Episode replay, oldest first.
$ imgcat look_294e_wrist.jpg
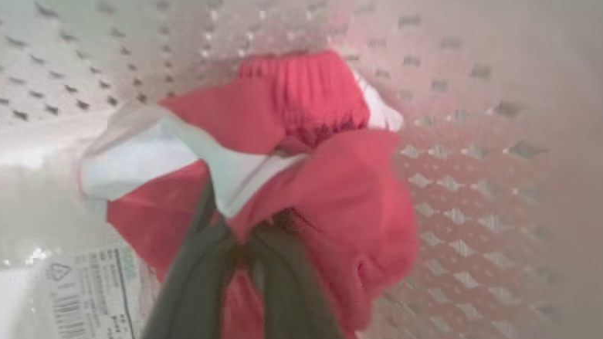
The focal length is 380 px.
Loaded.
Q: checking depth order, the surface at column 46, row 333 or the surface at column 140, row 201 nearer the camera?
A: surface at column 140, row 201
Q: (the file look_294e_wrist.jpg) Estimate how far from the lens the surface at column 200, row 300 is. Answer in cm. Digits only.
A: 6.8
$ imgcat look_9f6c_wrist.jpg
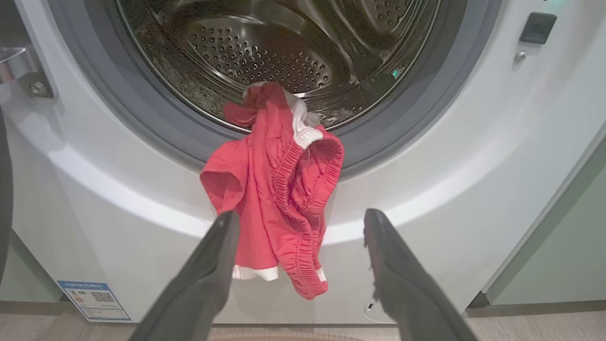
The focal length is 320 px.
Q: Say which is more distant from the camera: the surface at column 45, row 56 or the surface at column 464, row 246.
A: surface at column 464, row 246
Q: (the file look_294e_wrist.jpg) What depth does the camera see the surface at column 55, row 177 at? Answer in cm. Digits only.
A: 17.8
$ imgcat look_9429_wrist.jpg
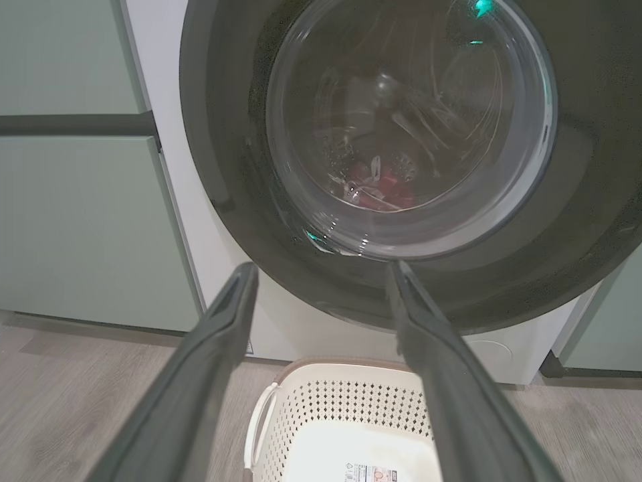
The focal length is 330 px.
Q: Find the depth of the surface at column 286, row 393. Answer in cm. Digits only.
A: 51.1
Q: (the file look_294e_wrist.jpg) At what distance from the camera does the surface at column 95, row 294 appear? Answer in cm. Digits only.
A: 19.0
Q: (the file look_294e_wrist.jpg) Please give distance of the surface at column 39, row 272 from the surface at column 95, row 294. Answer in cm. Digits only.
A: 3.0
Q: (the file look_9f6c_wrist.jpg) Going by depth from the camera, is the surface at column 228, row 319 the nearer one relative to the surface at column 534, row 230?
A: no
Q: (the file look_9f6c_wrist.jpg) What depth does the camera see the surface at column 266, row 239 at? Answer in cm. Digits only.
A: 31.3
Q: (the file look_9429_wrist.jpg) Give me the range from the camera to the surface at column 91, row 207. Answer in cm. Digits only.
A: 51.8
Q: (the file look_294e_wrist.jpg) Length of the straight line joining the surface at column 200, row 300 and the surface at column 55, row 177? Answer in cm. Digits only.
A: 15.4
